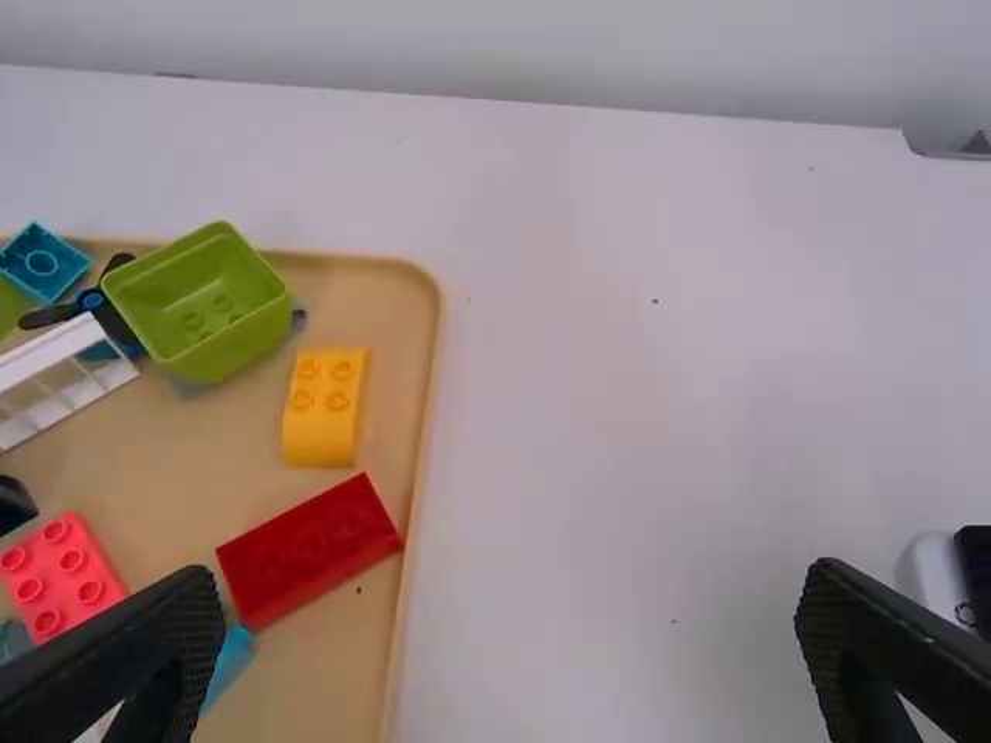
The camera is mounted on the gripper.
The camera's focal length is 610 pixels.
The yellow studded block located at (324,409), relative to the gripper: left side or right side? left
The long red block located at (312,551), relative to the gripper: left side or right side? left
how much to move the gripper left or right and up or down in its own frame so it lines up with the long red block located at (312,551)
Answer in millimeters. 78 mm left and 93 mm down
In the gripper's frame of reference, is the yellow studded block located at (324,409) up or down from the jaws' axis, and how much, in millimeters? 61 mm down
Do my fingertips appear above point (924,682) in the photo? yes
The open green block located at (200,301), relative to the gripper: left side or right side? left
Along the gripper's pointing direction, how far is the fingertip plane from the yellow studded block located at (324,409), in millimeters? approximately 169 mm
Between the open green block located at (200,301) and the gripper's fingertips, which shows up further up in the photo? the open green block located at (200,301)
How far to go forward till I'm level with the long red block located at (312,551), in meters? approximately 0.112 m
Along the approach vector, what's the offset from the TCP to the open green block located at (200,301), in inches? approximately 8.5 in
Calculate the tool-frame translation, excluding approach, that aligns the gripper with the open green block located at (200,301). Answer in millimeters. 155 mm left and 25 mm down
